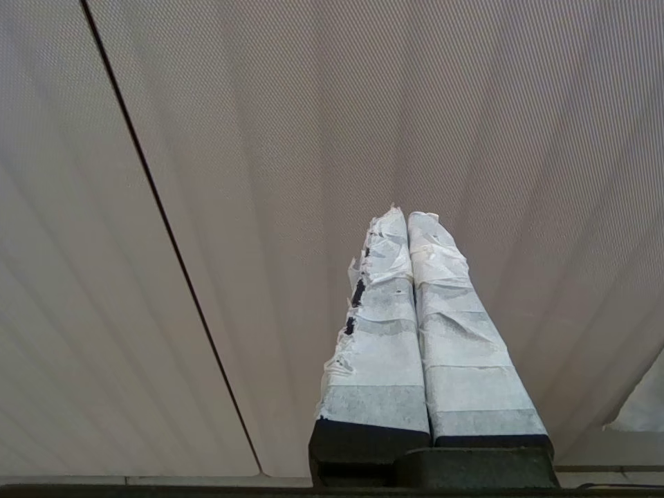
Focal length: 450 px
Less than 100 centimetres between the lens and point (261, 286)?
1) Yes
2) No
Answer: 1)
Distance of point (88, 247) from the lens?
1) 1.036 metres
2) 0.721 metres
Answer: 2)
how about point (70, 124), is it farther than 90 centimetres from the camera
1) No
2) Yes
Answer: 1)
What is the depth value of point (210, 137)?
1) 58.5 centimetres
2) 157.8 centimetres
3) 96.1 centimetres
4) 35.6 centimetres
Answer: 1)
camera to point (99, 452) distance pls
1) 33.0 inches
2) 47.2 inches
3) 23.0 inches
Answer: 2)
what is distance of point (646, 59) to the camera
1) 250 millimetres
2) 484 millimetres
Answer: 2)
